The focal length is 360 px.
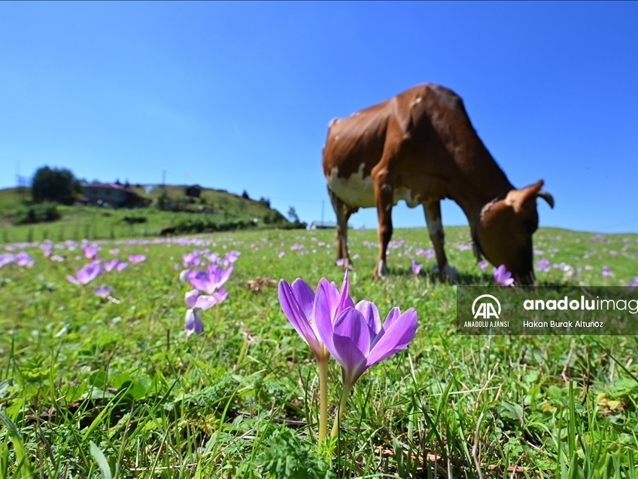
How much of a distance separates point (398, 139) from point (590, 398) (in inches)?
177

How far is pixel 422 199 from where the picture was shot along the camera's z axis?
5.14 meters

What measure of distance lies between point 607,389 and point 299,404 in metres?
1.16

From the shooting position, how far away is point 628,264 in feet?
30.3

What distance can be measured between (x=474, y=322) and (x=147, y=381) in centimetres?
184

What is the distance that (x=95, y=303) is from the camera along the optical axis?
4015mm

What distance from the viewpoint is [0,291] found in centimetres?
532

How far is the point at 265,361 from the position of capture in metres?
1.68

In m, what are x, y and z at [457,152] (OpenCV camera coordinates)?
(1.92, -1.19, 4.72)

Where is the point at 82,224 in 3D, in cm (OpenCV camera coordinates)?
(-2249, -142, 3740)

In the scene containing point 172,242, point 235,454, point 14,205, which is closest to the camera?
point 235,454

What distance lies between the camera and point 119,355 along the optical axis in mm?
2100

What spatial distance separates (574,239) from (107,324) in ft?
55.1

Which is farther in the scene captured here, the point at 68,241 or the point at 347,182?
the point at 68,241

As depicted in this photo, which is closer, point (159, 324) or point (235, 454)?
point (235, 454)

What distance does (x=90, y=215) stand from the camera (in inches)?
2081

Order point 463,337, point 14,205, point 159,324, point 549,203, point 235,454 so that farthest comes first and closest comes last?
point 14,205, point 549,203, point 159,324, point 463,337, point 235,454

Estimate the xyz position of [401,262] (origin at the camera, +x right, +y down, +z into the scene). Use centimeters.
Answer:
(171, 47, 714)

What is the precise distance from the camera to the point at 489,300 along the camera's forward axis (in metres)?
2.90

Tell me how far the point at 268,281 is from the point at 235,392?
2.19 m

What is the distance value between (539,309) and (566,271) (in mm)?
2771

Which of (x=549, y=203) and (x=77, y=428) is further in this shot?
(x=549, y=203)

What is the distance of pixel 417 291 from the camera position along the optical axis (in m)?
3.30
